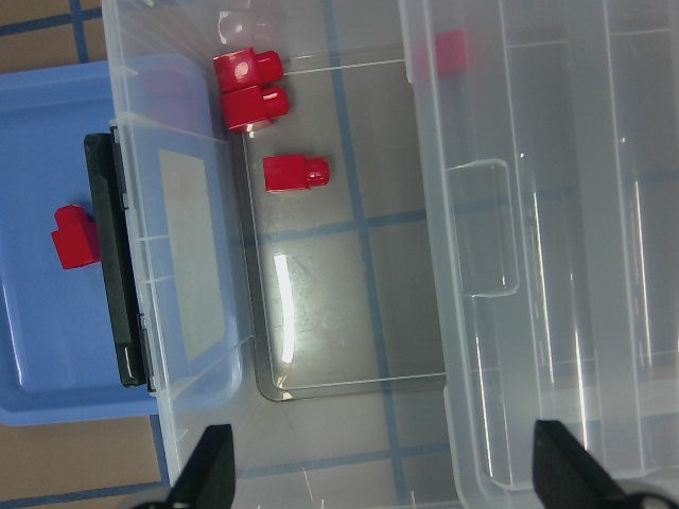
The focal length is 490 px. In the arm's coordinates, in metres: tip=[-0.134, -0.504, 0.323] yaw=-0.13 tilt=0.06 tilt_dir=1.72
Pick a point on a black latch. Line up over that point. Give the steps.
Black latch: at (111, 266)
Going straight down, the gripper lands at: (363, 298)
Gap right in the image ~ -0.172 m
Gap up in the image ~ 0.044 m
Image right, in the arm's axes = (cos(yaw), sin(yaw)) = (cos(-0.13), sin(-0.13)) = (0.992, -0.130)
Image up, in the arm's axes = (-sin(yaw), cos(yaw)) = (0.130, 0.992)
Move = gap right * image right + gap up * image up = -0.172 * (0.992, -0.130) + 0.044 * (0.130, 0.992) = (-0.165, 0.066) m
Target = tip + move = (-0.134, -0.504) + (-0.165, 0.066) = (-0.299, -0.438) m
Distance to move = sqrt((-0.165)**2 + 0.066**2) = 0.178 m
Lined up to begin with (within 0.02 m)? 0.178 >= 0.02, so no
